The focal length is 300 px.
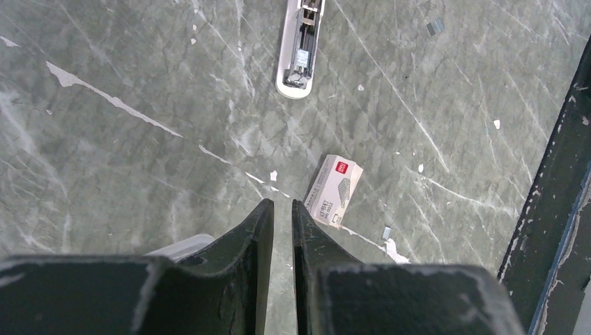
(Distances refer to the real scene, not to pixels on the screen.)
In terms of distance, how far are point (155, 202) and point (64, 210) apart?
2.28 inches

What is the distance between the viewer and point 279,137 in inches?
9.77

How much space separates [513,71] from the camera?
0.32 m

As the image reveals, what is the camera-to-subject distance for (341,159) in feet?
0.79

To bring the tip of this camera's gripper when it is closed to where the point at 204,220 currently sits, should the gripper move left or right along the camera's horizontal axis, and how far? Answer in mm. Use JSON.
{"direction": "left", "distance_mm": 63}

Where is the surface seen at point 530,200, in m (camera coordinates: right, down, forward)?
(0.255, 0.034, 0.321)

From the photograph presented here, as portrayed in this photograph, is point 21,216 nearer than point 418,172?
Yes

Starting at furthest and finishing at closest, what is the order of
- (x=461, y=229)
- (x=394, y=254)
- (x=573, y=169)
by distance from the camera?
1. (x=573, y=169)
2. (x=461, y=229)
3. (x=394, y=254)

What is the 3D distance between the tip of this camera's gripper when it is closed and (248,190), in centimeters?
9.6

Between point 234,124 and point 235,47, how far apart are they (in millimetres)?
62

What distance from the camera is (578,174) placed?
13.41 inches

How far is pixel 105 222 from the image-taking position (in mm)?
211

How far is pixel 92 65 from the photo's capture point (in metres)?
0.21

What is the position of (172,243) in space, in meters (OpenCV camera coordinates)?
(-0.091, 0.055, 0.224)

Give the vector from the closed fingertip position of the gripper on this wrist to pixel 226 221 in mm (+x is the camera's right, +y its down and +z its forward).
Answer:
(-47, 23, 85)

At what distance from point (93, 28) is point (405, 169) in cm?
27.6

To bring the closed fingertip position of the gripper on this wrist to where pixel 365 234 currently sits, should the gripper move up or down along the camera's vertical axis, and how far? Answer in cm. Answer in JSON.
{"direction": "down", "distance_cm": 4.1}

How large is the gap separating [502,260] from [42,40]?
44.3cm

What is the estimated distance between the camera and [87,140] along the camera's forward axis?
0.688 feet

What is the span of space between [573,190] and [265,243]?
39.8 centimetres

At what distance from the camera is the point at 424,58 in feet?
0.95

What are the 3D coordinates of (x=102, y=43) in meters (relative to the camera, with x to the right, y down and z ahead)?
(-0.138, -0.090, 0.214)

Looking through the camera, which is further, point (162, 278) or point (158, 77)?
point (158, 77)

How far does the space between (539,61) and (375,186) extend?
0.25 metres

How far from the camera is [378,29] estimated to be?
0.28 metres

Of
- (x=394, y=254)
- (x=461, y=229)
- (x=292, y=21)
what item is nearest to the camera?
(x=292, y=21)

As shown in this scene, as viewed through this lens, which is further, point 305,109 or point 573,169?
point 573,169
